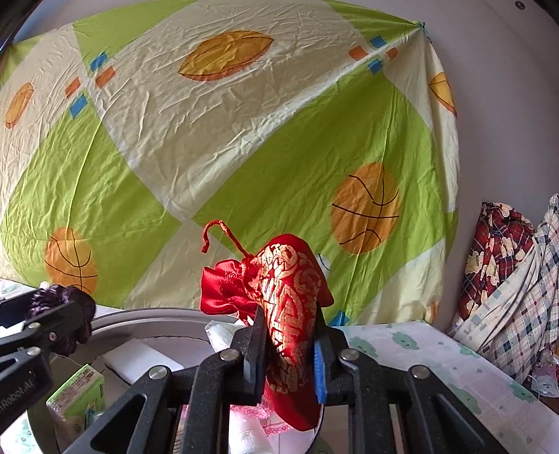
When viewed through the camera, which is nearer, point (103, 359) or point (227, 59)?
point (103, 359)

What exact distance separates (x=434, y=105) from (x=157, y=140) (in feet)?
1.79

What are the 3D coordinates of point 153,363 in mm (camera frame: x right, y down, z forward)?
(-139, 144, 196)

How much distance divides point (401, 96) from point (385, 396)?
20.00 inches

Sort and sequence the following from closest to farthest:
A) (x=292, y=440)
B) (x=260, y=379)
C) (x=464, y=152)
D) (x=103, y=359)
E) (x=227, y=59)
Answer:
1. (x=260, y=379)
2. (x=292, y=440)
3. (x=103, y=359)
4. (x=227, y=59)
5. (x=464, y=152)

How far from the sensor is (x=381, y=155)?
381mm

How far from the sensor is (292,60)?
1.098ft

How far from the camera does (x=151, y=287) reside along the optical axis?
1.180ft

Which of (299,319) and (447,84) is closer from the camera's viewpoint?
(299,319)

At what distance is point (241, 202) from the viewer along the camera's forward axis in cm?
36.0

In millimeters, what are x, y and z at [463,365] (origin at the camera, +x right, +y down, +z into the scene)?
(293, 212, 236)

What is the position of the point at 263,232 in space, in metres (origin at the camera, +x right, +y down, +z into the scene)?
(-0.026, 0.008, 0.378)

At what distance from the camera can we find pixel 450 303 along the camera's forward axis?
45.4 cm

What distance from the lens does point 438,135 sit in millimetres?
385

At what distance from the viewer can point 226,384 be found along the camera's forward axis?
0.202 feet

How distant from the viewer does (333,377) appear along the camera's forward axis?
6.5cm

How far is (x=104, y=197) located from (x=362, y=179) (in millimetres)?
433

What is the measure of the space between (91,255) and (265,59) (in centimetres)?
44.8

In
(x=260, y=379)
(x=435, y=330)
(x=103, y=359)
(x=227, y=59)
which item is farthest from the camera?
(x=435, y=330)

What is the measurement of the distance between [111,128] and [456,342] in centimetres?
72.0

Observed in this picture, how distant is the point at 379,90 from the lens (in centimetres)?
37.1

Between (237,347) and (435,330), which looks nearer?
(237,347)

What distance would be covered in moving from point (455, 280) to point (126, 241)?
70.9 cm
